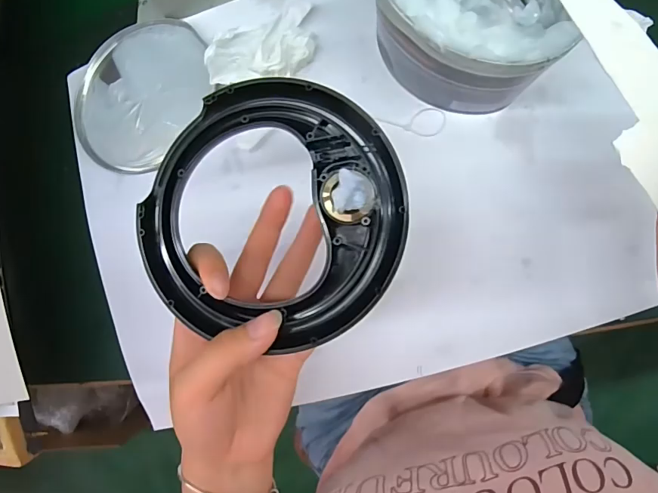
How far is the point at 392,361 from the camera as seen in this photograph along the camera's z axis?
0.335m

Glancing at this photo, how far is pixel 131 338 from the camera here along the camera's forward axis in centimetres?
35.5

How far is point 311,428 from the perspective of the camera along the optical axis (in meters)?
0.501

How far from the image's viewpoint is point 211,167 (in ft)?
1.110

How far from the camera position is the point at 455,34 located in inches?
9.08

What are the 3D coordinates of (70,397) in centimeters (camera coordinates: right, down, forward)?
(-54.5, 29.8, 82.5)

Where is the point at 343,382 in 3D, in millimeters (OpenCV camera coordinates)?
(11, 102, 340)

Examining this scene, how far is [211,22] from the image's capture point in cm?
33.5

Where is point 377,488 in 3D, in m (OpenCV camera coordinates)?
(0.028, 0.142, 0.247)

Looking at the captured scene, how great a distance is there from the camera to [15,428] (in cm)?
33.1

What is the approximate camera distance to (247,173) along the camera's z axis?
0.343 meters

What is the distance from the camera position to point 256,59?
31.1cm
